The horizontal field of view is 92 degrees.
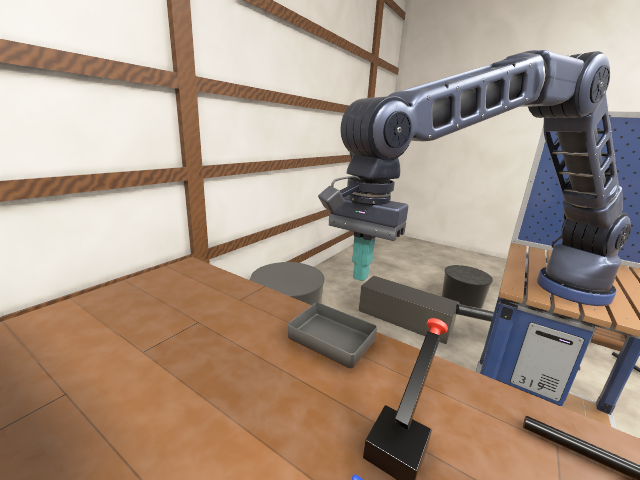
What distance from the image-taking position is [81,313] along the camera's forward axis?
79.7cm

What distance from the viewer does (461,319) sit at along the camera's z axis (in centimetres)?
234.1

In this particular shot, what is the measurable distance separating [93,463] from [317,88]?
2.584 meters

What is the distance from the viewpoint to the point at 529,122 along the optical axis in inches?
123.69

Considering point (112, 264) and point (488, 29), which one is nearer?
point (112, 264)

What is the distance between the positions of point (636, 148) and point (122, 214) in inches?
84.99

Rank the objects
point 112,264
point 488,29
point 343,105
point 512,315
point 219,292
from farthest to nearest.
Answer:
point 488,29
point 343,105
point 112,264
point 512,315
point 219,292

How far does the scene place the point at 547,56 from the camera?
519 mm

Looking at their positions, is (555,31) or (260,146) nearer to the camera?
(260,146)

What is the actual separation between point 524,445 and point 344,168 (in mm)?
2863

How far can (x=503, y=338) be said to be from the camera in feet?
3.399

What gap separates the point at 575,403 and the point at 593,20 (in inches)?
126.57

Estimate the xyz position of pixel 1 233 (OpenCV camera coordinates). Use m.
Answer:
(-1.168, -0.024, 1.135)

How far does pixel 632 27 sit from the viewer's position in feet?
8.543

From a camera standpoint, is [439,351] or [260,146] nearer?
[439,351]

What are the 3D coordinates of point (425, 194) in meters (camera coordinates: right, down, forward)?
(1.328, -0.573, 3.893)

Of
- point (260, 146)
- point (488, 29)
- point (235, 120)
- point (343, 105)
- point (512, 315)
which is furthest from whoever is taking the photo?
point (488, 29)

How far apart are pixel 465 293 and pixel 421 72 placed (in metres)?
2.612

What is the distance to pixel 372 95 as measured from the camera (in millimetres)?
3242

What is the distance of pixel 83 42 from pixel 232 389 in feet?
4.710

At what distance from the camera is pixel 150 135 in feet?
4.907

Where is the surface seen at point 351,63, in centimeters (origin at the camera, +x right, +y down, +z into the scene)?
(28.8, -161.6, 283.2)

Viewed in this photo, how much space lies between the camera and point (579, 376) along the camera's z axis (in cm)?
183.4
